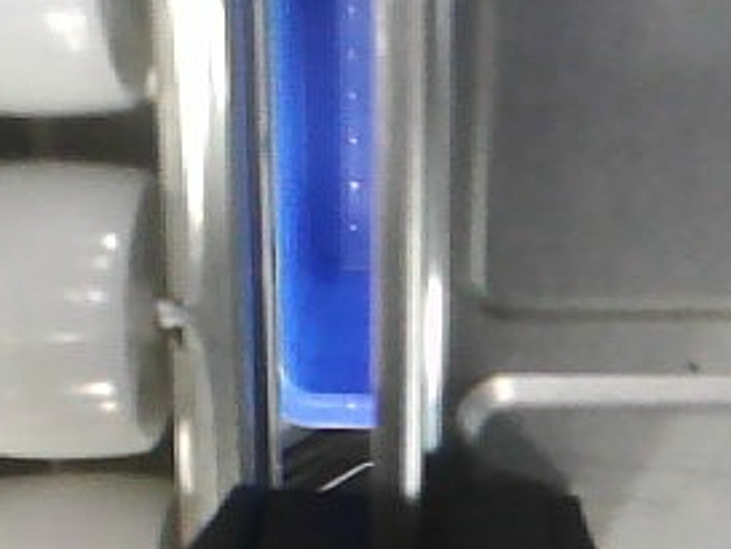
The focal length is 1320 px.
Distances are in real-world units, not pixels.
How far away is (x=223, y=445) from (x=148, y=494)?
0.011 metres

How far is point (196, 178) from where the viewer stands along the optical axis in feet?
0.440

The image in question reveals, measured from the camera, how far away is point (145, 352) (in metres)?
0.135

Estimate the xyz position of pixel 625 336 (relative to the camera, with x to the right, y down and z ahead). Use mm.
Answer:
(24, 6, 120)

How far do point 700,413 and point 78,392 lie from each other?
6.1 cm

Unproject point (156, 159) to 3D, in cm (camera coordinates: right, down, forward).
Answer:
(-2.2, -1.2, 13.9)

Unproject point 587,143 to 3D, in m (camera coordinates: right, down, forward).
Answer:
(0.019, -0.011, 0.114)

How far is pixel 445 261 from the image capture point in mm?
114

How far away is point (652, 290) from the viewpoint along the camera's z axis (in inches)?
4.70

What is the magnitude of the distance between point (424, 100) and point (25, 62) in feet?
0.130

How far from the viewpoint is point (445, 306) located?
115mm

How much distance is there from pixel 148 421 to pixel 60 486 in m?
0.017

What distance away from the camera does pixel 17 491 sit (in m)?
0.146

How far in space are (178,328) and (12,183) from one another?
2.2 cm

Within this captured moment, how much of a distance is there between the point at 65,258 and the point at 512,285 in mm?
44

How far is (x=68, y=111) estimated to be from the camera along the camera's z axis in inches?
5.12

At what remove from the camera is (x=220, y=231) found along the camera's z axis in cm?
13.6

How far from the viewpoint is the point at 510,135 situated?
4.44 inches
